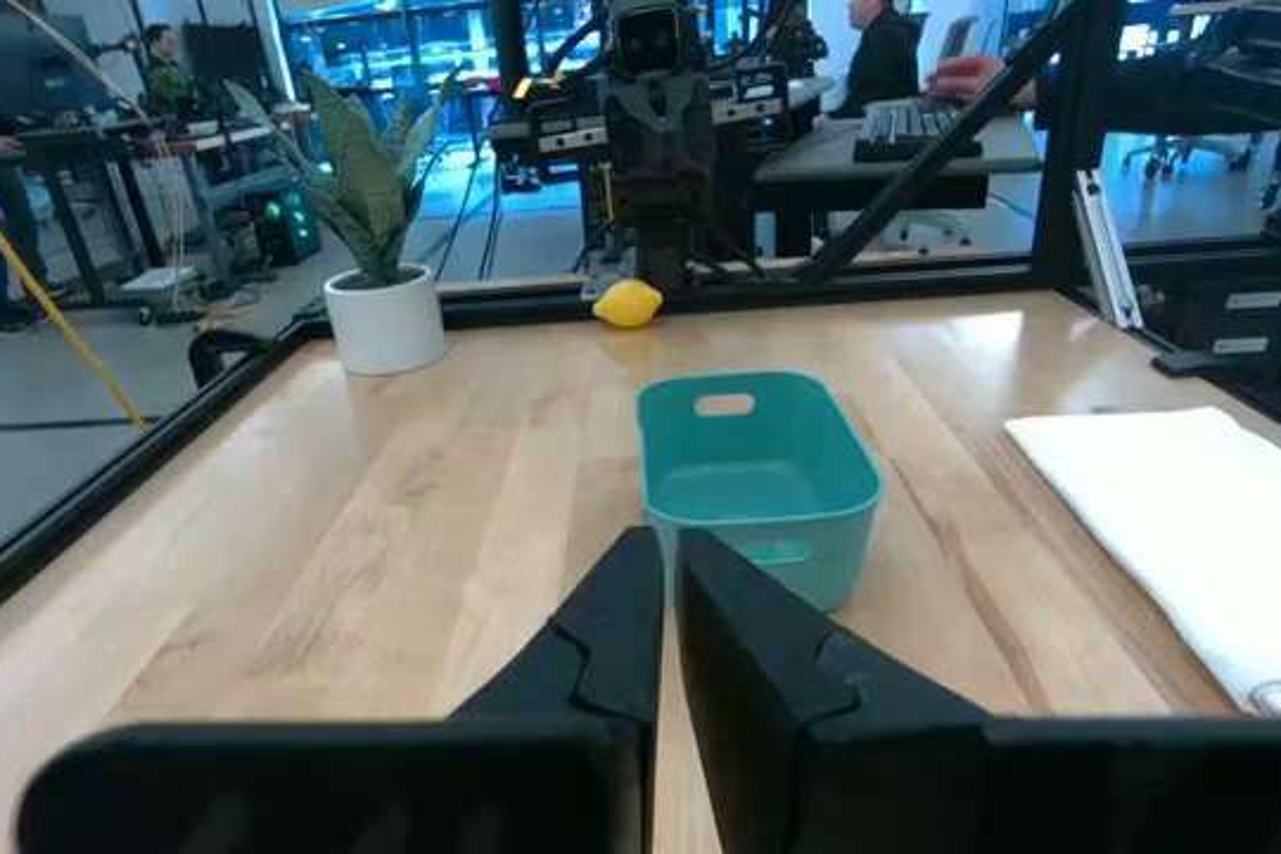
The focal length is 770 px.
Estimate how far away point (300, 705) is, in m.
0.315
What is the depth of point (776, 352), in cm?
62.2
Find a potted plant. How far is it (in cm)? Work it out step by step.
Pixel: (366, 198)
Edge pixels: (354, 371), (366, 107)
Span in pixels = √((366 − 354)² + (371 − 107)²) = 264 px
Actual span ≈ 21.2 cm
Distance from the camera = focal length × actual span / span in pixels = 770 × 21.2 / 264 = 61.8 cm
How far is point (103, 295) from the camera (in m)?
3.934
